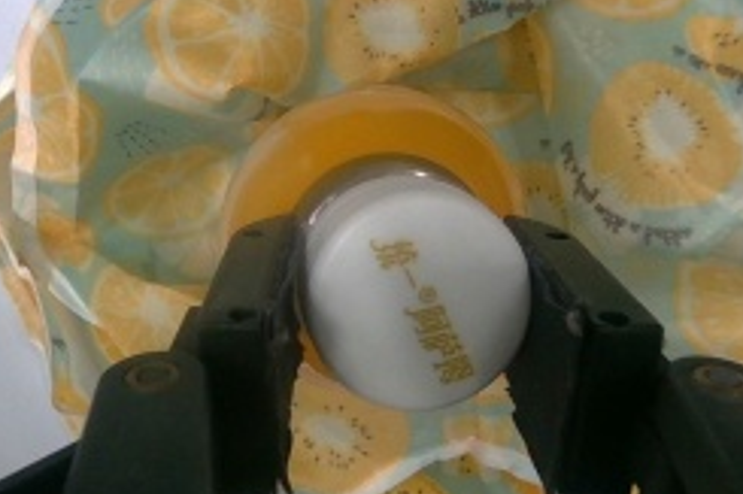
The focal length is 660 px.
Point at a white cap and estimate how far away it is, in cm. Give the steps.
Position in the image: (416, 292)
Edge pixels: (416, 177), (416, 407)
Apparent size = 407 - 177 = 230 px
Physical size ≈ 3.2 cm
Depth = focal length * physical size / apparent size = 660 * 3.2 / 230 = 9.2 cm
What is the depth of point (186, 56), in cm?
16.4
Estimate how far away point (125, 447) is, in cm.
6.0
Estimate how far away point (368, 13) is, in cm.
19.5
